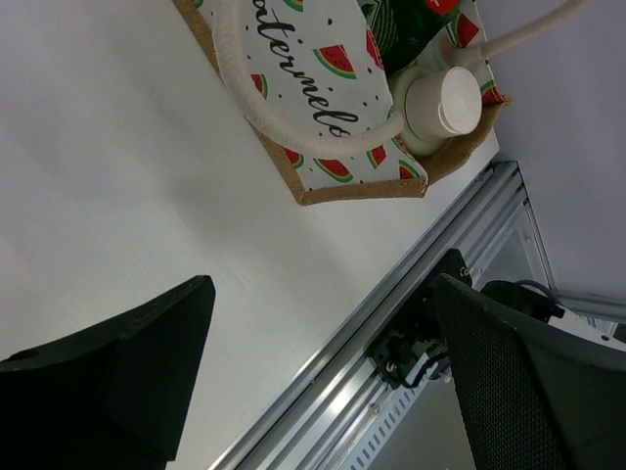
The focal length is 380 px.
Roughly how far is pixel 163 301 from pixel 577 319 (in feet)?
1.26

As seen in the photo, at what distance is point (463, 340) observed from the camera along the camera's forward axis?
117 millimetres

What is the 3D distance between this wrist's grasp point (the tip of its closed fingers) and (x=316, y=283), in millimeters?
246

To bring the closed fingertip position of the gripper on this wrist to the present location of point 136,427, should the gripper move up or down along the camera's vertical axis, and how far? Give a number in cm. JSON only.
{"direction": "down", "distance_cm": 2.9}

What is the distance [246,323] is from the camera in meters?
0.35

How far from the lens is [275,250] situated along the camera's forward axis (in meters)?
0.36

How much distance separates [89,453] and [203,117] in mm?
281

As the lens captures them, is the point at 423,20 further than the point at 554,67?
No

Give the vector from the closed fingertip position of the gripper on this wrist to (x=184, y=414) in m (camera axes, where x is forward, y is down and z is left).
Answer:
(-0.026, 0.039, 0.045)

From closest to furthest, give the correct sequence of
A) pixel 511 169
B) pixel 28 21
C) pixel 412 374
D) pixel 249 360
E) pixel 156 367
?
pixel 156 367 → pixel 28 21 → pixel 249 360 → pixel 412 374 → pixel 511 169

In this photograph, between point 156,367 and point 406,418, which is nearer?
point 156,367

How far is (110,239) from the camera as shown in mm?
279

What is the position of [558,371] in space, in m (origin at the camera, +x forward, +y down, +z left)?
(0.066, 0.024, -0.042)

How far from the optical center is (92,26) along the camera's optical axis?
0.872 ft

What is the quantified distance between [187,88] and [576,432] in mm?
323

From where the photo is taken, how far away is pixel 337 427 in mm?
422

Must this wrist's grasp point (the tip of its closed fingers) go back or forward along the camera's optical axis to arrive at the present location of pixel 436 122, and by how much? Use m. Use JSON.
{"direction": "forward", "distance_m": 0.121}

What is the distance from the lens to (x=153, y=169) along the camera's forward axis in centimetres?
29.4

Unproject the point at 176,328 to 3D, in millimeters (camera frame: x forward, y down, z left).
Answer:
(118, 29, 44)

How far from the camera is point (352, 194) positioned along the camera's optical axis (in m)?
0.32

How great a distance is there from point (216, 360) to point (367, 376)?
19.1cm

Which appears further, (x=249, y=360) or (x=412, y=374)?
(x=412, y=374)

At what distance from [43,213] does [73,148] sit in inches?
1.93

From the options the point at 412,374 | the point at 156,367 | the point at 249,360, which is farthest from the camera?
the point at 412,374

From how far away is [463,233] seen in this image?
54.5 centimetres

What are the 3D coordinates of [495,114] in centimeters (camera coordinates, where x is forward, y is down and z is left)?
(29.8, -9.5, -13.9)

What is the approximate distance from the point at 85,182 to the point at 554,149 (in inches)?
23.79
